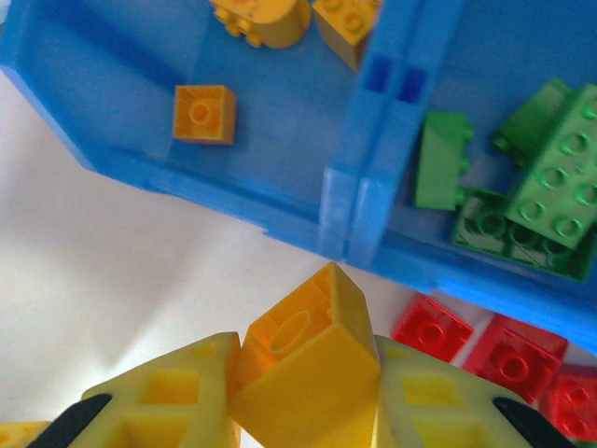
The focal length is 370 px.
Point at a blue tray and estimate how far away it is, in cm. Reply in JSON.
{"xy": [510, 44], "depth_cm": 20.2}
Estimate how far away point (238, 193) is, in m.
0.19
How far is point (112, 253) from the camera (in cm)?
26.3
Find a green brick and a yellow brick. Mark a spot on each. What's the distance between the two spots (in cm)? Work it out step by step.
Green brick: at (446, 131), depth ≈ 18.0 cm
Yellow brick: at (308, 373), depth ≈ 7.2 cm
Offset in the image plane ≈ 10.4 cm
Depth offset = 18.0 - 7.2 = 10.8 cm
Straight-line distance = √(offset in the image plane² + depth offset²) = √(10.4² + 10.8²) = 15.0 cm
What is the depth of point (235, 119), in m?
0.24
